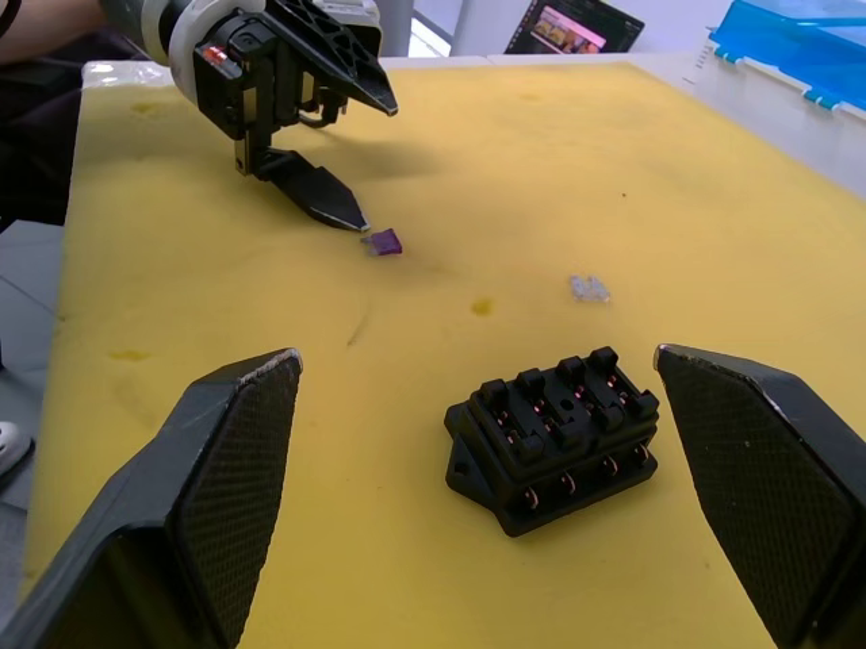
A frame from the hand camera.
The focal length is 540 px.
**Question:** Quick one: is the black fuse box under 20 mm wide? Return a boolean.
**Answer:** False

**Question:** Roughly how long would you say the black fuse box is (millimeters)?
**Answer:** 78

